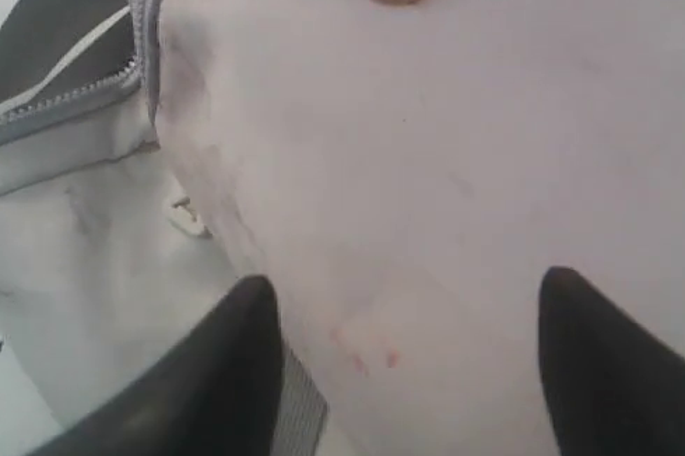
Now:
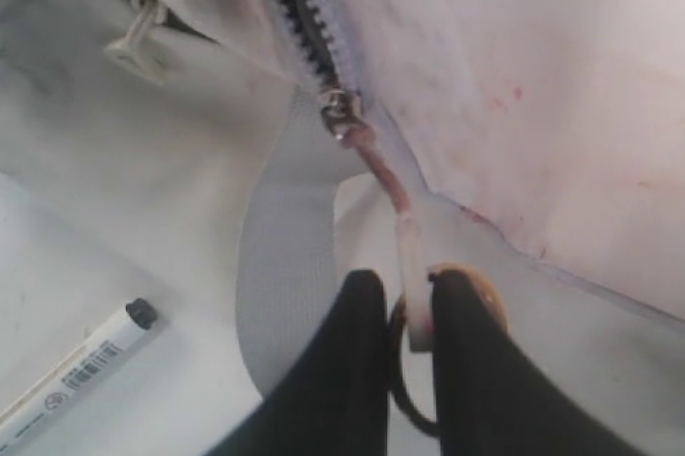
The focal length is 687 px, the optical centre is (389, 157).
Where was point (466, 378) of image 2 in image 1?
on the gripper
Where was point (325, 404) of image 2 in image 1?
on the gripper
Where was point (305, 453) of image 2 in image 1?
on the gripper
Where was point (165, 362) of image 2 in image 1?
out of view
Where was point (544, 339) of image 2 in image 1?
out of view
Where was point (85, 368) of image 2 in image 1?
out of view
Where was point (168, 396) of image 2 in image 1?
out of view
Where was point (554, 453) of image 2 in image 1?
on the gripper
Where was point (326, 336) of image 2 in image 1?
on the gripper
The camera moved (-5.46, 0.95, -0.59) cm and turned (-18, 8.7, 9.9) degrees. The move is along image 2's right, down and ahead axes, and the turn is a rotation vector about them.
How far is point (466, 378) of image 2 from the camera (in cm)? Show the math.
Match in image 1: it moves with the camera, so can't triangulate
Depth by eye ≈ 8.4 cm
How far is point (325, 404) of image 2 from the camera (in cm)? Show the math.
Match in image 1: it moves with the camera, so can't triangulate
Depth by eye ≈ 7.8 cm
